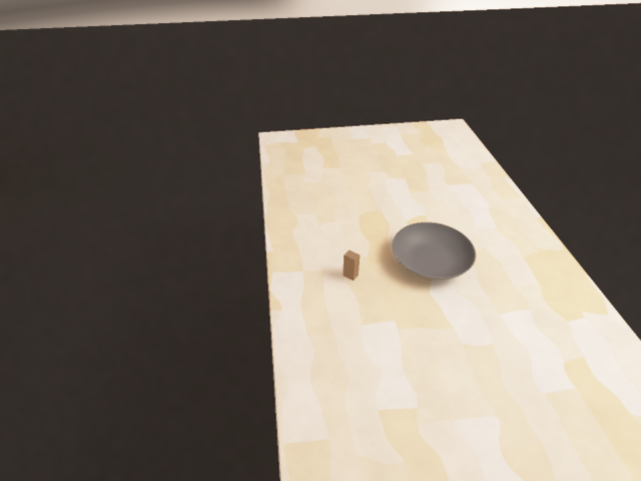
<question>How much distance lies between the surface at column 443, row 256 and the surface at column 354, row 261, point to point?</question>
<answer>about 0.215 m</answer>
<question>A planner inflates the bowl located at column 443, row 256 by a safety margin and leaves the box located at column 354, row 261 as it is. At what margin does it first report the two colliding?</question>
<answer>about 0.077 m</answer>
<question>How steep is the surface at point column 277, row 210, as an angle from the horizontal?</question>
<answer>about 0°</answer>
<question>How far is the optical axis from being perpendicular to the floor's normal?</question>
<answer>about 42°</answer>
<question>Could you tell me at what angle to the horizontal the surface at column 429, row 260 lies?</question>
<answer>about 0°</answer>
